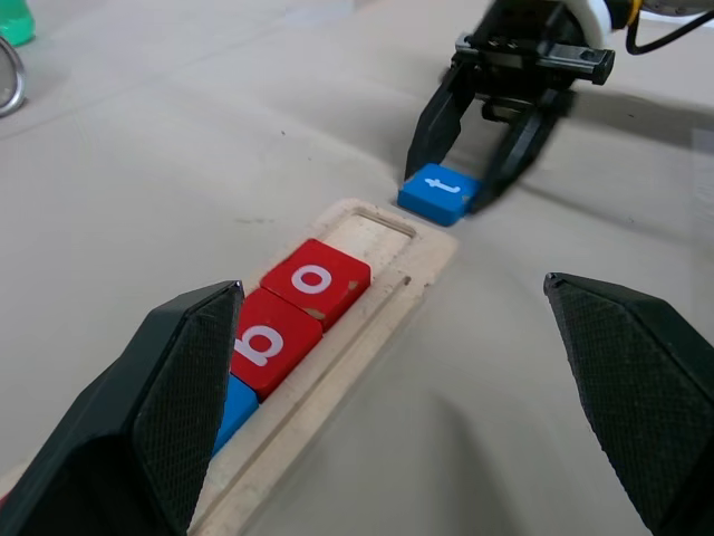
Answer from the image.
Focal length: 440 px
how far is it the surface at <186, 486> to the surface at <415, 321>
1. 0.062m
2. 0.021m
3. 0.036m
4. 0.106m
Answer: 4. 0.106m
For the surface at <427, 372> and the surface at <624, 220>, whose distance to the camera is larger?
1. the surface at <624, 220>
2. the surface at <427, 372>
Answer: 1. the surface at <624, 220>
camera to the surface at <415, 321> distance pls
1. 0.231m
2. 0.163m
Answer: 2. 0.163m
Give me the range from the camera to the surface at <186, 486>.
1. 0.070m
2. 0.124m
Answer: 1. 0.070m
is the surface at <617, 306> nearer to camera compared to the surface at <7, 463>
1. Yes
2. No
Answer: 1. Yes
Distance of the surface at <514, 133> from the lens?
1. 0.209m
2. 0.398m
3. 0.755m
4. 0.110m
Answer: 1. 0.209m
Let me check the distance from the surface at <7, 463> to the surface at <427, 372>.
1. 0.210m
2. 0.132m
Answer: 2. 0.132m
